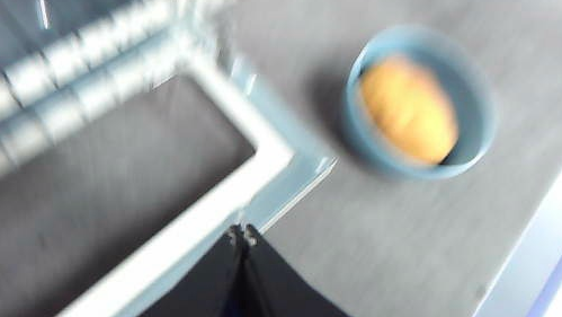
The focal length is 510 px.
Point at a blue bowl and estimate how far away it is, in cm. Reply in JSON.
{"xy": [419, 44], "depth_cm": 43.8}
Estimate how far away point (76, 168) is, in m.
0.37
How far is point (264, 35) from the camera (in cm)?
46.1
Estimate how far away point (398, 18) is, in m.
0.51
